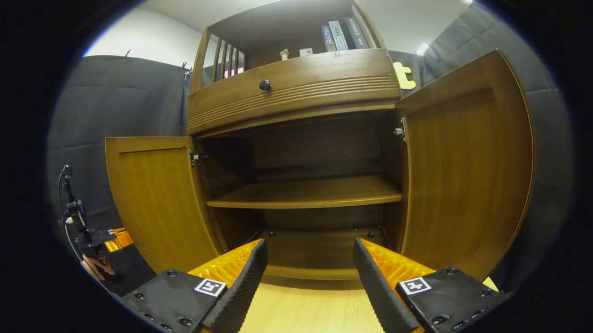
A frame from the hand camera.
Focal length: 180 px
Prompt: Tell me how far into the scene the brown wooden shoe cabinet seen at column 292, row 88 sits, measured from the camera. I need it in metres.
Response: 0.347 metres

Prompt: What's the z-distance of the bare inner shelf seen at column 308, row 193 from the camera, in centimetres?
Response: 50.0 centimetres

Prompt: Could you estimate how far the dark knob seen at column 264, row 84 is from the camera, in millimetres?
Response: 349 millimetres

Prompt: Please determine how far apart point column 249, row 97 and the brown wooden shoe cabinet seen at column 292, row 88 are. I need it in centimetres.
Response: 10.4 centimetres

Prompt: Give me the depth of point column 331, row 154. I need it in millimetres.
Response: 743 millimetres

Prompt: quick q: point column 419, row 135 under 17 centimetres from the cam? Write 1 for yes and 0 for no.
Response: 0

